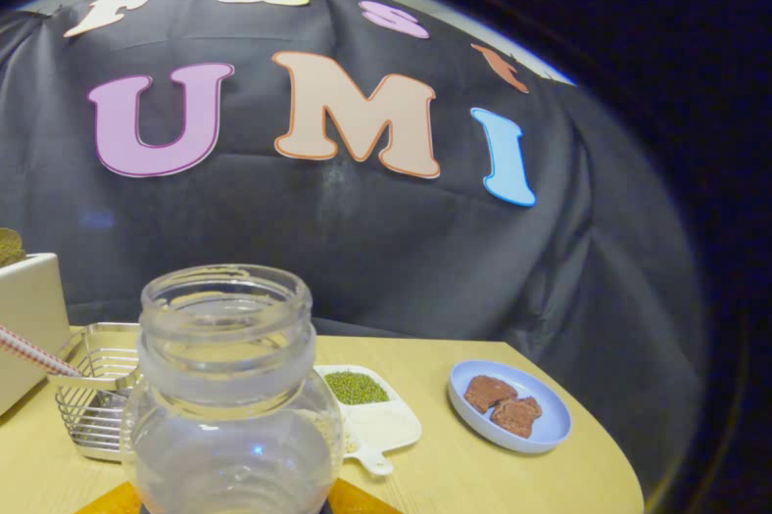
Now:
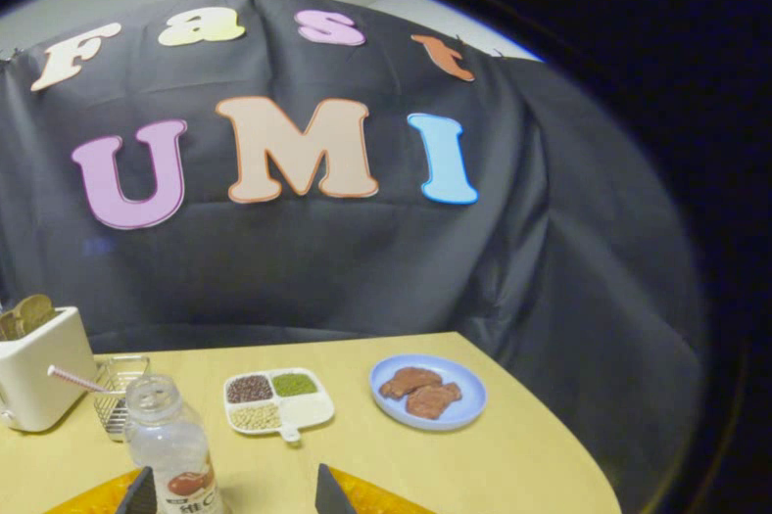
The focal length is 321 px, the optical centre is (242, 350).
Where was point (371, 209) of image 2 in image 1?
[430, 193]
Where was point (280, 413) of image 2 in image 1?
[350, 429]
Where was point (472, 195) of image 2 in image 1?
[531, 198]
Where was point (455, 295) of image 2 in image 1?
[507, 301]
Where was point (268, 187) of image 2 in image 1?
[323, 145]
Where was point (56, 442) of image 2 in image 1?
[0, 443]
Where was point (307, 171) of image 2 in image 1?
[367, 138]
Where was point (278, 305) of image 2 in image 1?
[312, 289]
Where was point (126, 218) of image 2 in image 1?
[139, 165]
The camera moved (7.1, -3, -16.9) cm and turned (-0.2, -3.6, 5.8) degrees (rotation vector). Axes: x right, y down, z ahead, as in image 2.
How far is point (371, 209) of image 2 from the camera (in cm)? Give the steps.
In image 1: (430, 193)
Lens distortion: too large to triangulate
Estimated depth ≈ 62.3 cm
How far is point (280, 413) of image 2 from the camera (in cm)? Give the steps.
In image 1: (350, 429)
Lens distortion: too large to triangulate
Estimated depth ≈ 43.7 cm
